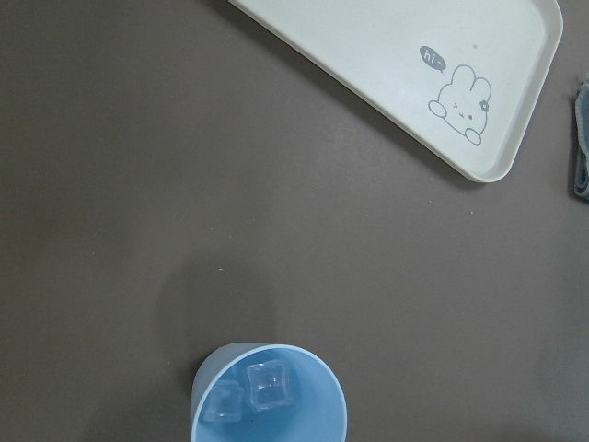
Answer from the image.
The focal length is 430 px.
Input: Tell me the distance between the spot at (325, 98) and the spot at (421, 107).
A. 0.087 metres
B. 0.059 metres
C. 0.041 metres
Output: A
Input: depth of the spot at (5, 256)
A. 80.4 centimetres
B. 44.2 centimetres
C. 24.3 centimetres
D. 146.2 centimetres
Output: C
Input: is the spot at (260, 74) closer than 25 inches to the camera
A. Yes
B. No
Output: A
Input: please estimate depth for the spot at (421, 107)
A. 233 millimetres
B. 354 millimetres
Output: B
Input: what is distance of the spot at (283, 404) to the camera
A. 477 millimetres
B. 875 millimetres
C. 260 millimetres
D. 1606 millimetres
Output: C
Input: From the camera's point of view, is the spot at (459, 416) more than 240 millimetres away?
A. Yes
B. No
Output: A
